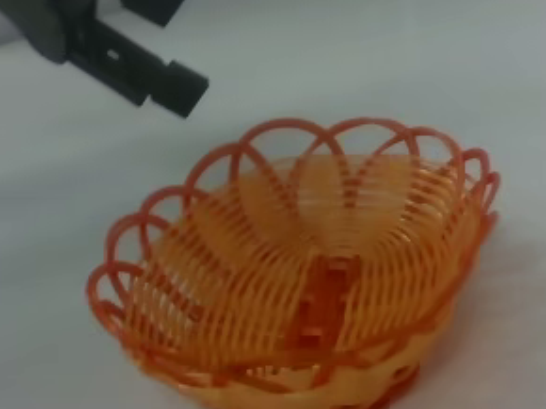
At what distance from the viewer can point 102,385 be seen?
0.390 meters

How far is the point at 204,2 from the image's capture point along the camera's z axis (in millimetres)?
870

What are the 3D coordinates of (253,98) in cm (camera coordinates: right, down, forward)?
(-1.1, -5.9, 64.4)

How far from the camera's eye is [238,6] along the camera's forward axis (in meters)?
0.839

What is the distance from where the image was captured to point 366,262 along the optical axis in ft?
1.359

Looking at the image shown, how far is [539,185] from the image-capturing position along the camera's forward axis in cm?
47.8

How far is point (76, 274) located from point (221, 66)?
0.880 feet

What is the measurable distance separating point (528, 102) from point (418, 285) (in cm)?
20.6

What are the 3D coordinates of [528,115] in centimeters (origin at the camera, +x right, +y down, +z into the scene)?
(12.1, -4.2, 55.1)

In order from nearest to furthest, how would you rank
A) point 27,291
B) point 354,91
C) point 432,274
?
point 432,274 → point 27,291 → point 354,91

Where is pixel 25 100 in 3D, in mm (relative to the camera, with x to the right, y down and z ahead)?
(-155, -65, 716)

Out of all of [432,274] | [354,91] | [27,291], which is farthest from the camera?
[354,91]

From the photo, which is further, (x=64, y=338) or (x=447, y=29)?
(x=447, y=29)

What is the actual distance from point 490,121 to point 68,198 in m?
0.206

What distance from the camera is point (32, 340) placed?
1.406ft

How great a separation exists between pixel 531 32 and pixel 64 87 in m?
0.288

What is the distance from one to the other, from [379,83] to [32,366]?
0.958ft

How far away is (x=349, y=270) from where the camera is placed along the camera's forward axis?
0.413m

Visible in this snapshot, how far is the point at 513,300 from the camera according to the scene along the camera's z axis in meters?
0.396

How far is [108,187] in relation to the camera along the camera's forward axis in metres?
0.558

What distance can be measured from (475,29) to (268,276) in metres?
0.329

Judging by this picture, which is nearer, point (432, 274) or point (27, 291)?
point (432, 274)
